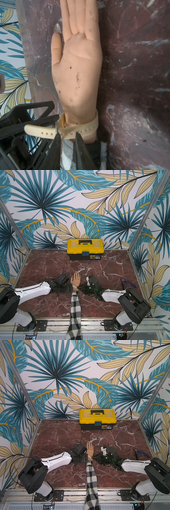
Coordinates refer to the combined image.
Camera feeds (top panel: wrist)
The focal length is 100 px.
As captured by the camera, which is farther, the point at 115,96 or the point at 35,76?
the point at 35,76

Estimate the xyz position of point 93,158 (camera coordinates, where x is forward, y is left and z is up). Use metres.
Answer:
(0.067, -0.005, -0.046)

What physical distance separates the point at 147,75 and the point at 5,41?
28.50 inches

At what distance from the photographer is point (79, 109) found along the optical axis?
114 millimetres

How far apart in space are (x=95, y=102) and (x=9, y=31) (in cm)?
71.5

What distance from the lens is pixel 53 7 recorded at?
0.19 m

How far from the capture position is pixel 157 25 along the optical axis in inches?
3.38

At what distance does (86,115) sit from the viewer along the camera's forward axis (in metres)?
0.12

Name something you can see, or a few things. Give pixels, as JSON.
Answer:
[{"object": "watch", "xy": [80, 130]}]

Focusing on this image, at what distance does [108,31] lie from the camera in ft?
0.38

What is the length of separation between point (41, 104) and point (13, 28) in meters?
0.62

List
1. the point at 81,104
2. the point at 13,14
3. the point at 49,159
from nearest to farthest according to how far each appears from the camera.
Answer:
the point at 49,159
the point at 81,104
the point at 13,14

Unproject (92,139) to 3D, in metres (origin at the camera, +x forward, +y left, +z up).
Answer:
(0.127, -0.008, -0.064)

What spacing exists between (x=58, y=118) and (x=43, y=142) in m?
0.04

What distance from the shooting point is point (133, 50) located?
0.10 meters

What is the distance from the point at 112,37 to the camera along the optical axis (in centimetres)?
11.3

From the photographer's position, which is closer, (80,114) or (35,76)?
(80,114)

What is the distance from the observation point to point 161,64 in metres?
0.09
